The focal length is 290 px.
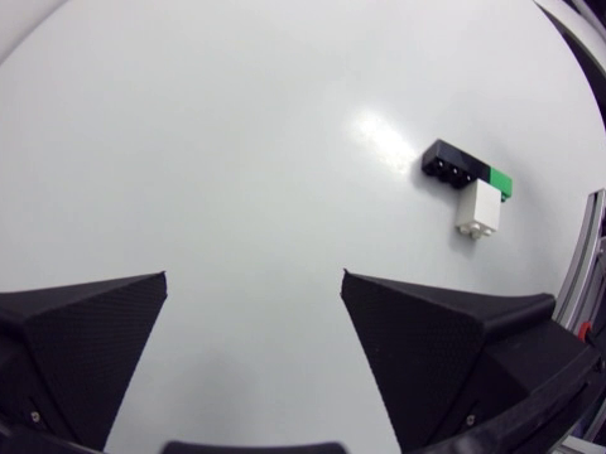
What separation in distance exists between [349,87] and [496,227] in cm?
19.1

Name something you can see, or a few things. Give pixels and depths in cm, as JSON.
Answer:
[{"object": "black brick", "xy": [451, 160], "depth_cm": 22.1}]

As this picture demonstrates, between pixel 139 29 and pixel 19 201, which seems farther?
pixel 139 29

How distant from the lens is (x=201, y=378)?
7.98 inches

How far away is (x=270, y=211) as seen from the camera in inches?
9.04

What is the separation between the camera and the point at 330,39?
0.264m

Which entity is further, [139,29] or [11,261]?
[139,29]

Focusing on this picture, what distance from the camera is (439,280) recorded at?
0.233m

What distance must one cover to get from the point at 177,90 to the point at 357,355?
295 mm

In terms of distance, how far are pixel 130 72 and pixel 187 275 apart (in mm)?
232

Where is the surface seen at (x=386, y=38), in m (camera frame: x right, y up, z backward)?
(0.109, 0.213, -0.273)

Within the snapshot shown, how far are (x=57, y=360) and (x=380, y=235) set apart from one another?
0.747 feet

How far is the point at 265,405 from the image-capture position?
0.669 feet

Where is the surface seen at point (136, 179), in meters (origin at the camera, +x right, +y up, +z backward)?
(-0.148, 0.041, -0.223)

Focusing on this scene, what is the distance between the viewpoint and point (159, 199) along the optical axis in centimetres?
22.3

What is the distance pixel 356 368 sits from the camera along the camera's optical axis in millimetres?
215

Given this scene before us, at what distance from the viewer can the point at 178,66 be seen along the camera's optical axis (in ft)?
0.804
